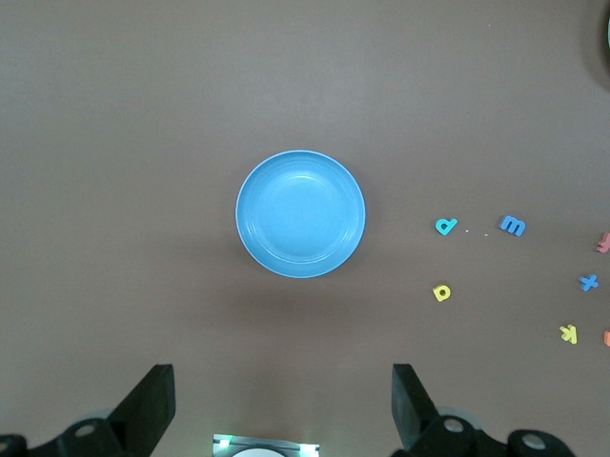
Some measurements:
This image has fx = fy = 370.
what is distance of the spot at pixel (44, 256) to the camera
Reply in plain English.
The scene depth at the spot at pixel (44, 256) is 60.0 centimetres.
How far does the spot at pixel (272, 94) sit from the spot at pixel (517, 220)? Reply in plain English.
Between the spot at pixel (517, 220) and the spot at pixel (272, 94), the distance is 43.1 centimetres.
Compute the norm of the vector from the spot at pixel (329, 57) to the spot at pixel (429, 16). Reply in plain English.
The spot at pixel (329, 57) and the spot at pixel (429, 16) sit about 15.4 centimetres from each other.
